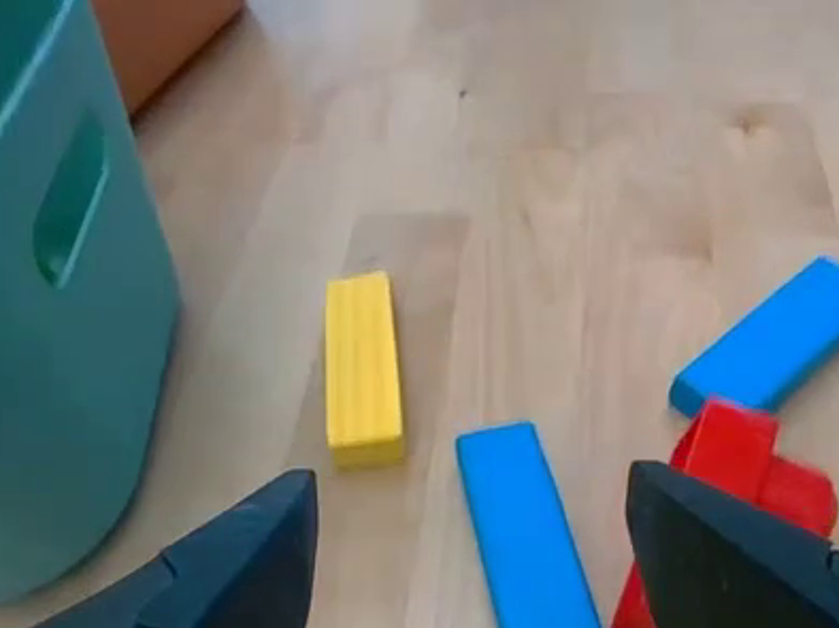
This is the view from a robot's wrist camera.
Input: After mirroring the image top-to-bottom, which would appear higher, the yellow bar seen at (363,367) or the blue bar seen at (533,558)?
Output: the blue bar
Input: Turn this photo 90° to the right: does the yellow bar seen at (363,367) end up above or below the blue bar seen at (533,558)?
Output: above
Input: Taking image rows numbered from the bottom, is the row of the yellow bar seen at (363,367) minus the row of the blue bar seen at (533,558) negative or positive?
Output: positive
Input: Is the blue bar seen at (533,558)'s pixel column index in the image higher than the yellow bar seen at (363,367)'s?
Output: yes
